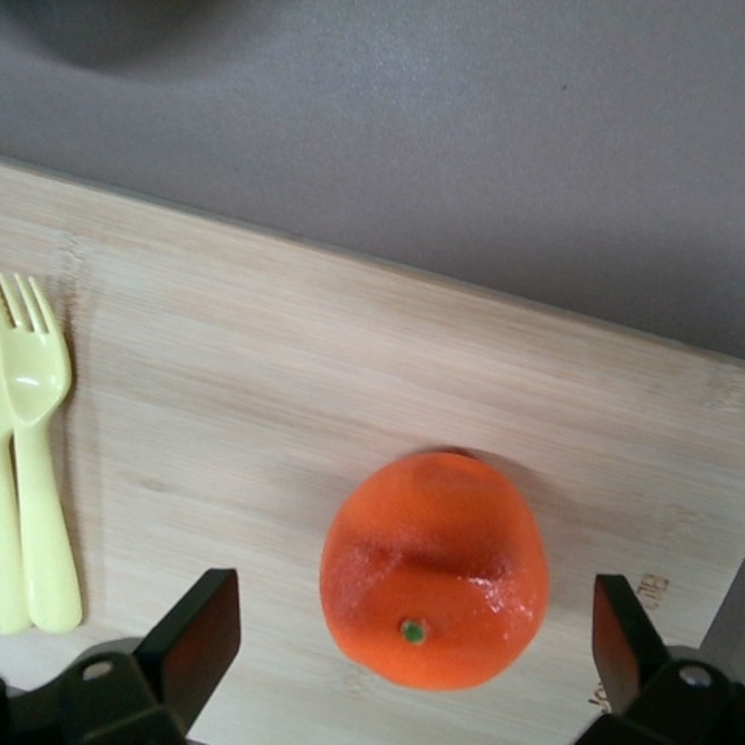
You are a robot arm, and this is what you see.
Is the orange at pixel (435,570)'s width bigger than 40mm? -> Yes
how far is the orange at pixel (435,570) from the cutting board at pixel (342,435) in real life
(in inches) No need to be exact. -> 3in
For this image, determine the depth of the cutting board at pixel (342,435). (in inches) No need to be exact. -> That's 9in.
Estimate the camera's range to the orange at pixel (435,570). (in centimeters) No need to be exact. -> About 18cm.
